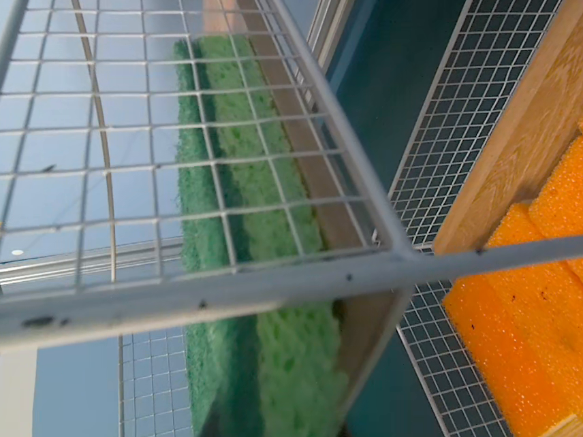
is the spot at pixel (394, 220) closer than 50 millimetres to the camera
nope
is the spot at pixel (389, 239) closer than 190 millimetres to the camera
yep
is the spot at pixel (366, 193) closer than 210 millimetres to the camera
yep
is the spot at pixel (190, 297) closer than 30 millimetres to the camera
nope
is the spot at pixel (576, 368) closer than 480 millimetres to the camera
yep
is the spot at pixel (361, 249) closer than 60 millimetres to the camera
nope
